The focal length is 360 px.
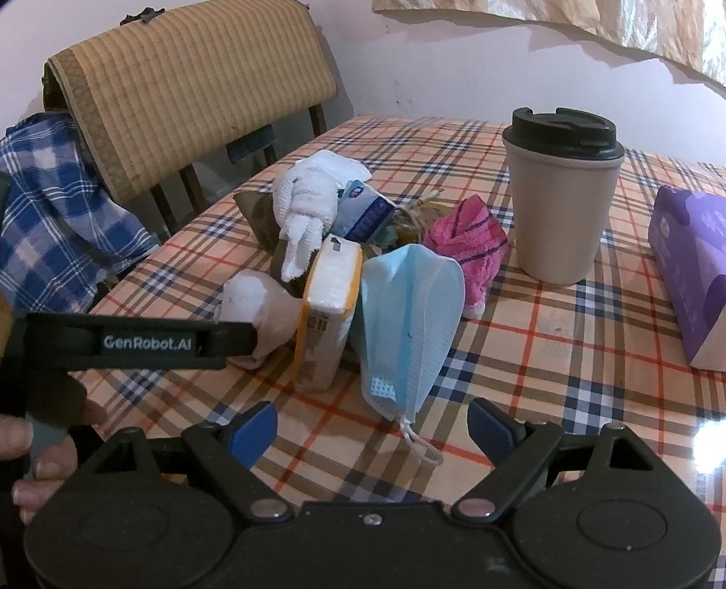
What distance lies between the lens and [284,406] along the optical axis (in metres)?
0.205

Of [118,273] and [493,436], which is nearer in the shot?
[493,436]

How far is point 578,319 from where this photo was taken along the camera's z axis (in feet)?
0.711

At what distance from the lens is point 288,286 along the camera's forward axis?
0.758 feet

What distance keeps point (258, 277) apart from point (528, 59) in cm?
102.2

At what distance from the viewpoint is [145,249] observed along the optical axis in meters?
0.680

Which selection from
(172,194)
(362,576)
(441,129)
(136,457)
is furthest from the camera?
(172,194)

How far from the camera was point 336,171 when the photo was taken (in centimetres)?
39.0

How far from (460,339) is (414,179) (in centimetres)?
25.5

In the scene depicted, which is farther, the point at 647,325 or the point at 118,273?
the point at 118,273

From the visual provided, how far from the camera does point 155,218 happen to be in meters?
1.190

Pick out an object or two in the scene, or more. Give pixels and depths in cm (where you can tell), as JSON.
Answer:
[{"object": "purple tissue box", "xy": [705, 271]}, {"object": "pink cloth", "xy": [466, 238], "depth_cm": 19.8}, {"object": "lidded cup", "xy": [562, 200], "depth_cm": 19.4}]

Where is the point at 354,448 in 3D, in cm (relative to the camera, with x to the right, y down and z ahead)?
(-0.5, 8.1, 17.7)

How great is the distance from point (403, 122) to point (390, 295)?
554 millimetres

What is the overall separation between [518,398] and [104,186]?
2.796 ft

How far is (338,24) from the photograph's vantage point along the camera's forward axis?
96.8 centimetres

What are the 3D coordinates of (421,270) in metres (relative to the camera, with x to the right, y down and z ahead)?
(0.029, -0.012, 0.175)

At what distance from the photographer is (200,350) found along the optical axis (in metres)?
0.141
